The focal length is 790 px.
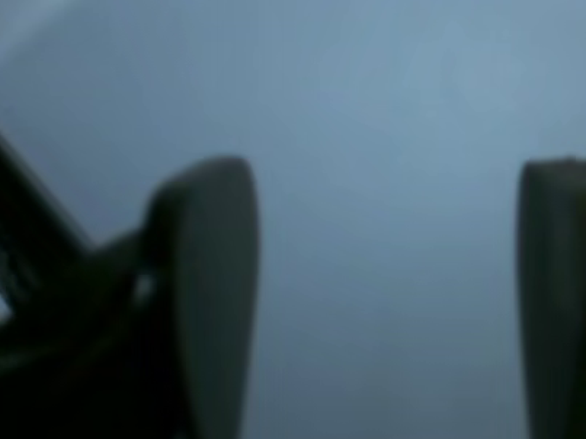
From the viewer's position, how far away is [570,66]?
174mm

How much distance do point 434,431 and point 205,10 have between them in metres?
0.183

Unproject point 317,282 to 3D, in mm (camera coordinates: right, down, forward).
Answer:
(10, 24, 299)

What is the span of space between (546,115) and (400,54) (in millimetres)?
55

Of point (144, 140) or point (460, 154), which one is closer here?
point (460, 154)

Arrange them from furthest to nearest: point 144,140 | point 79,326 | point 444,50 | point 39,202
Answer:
point 39,202, point 144,140, point 444,50, point 79,326

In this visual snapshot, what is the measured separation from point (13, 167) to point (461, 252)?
46.5 cm

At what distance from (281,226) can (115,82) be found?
15.4 centimetres

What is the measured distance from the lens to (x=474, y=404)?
235 mm

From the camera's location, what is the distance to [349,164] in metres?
0.261

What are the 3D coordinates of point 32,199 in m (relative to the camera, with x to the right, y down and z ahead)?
(-0.175, -0.013, 0.575)

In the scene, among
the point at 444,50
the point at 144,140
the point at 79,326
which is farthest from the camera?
the point at 144,140

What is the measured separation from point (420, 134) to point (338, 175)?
0.048 metres

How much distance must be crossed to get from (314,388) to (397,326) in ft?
0.257

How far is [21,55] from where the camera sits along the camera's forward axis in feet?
1.807

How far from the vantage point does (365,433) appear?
299 millimetres

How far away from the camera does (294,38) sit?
10.62 inches

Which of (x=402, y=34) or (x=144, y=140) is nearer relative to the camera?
(x=402, y=34)

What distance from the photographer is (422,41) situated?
0.215 metres

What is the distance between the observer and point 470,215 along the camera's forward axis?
21.5 cm

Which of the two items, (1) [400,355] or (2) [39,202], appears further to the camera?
(2) [39,202]

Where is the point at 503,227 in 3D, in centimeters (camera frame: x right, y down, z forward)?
(5.6, 0.2, 20.4)

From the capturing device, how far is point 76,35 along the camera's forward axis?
1.484ft
